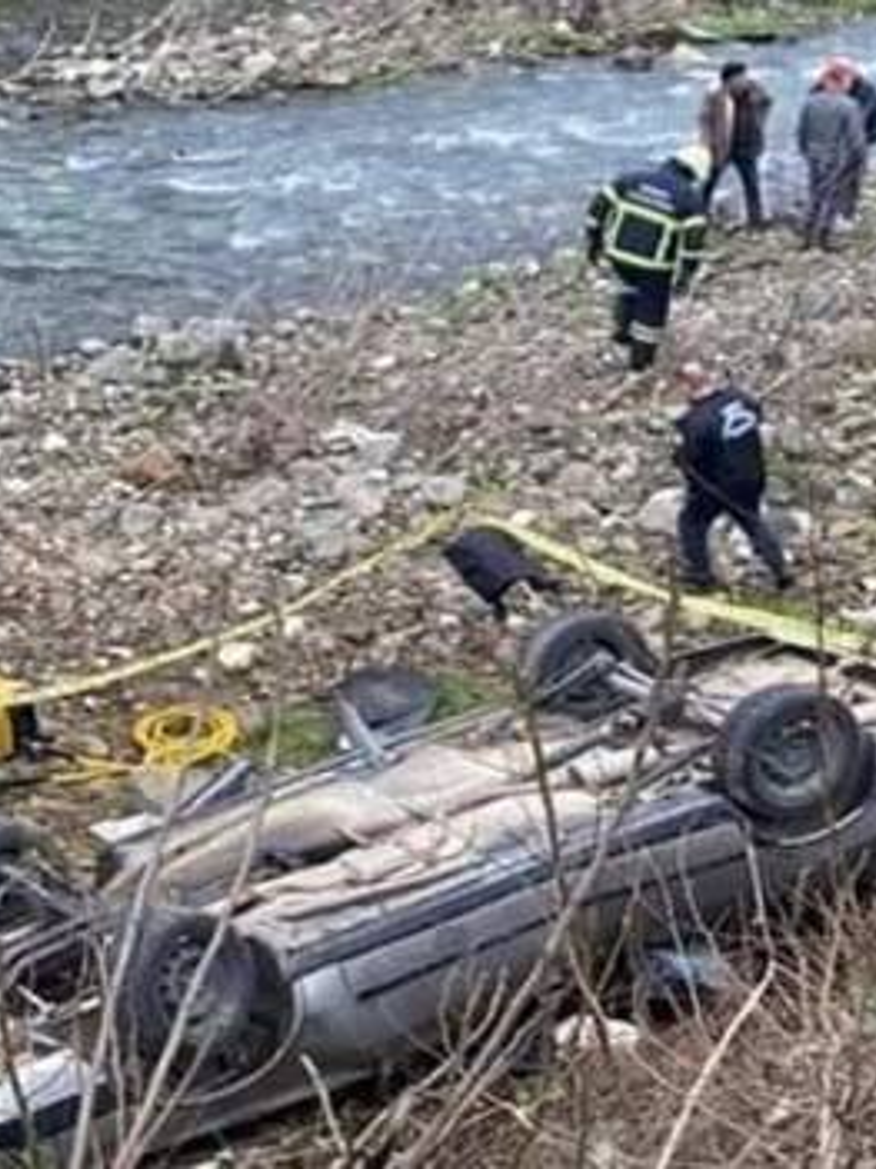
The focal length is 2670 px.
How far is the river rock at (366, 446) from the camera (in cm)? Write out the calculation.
Edges: (320, 432), (398, 453)
Real size ≈ 34.8 cm
Size in the image = √((398 - 320)² + (453 - 432)²) = 81 px
Distance = focal length · real size / size in the image = 2670 · 34.8 / 81 = 1147.1 cm
